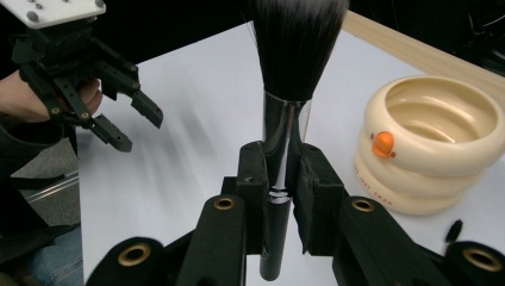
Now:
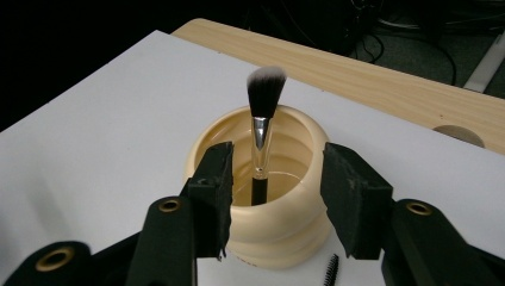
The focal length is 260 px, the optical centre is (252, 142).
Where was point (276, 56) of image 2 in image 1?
[408, 53]
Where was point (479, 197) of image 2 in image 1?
out of view
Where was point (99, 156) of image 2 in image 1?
[240, 93]
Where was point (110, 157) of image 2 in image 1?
[249, 96]
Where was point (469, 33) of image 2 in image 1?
out of view
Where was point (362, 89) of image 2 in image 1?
[499, 102]
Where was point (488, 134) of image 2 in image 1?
out of view
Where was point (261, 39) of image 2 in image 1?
[394, 35]
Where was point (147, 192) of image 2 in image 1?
hidden
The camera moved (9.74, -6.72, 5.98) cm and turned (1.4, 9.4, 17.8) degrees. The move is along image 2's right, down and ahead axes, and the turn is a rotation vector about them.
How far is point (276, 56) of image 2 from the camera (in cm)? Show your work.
Same point in image 1: (408, 53)
Lens distortion: small
Corrected for the turn = (408, 53) rotated by (-1.4, -9.4, -17.8) degrees = (324, 32)
Shift in x = 324 - 276 = 48 px
Pixels from centre = 324 - 252 = 72 px
Depth = (focal length * move right - pixels from centre * move ahead) / shift = (260 * 9.74 - 72 * 5.98) / 48 = (2532.4 - 430.56) / 48 = 2101.84 / 48 = 43.8 cm
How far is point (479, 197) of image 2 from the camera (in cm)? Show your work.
Same point in image 1: out of view, so can't triangulate
Estimated depth ~ 20.9 cm
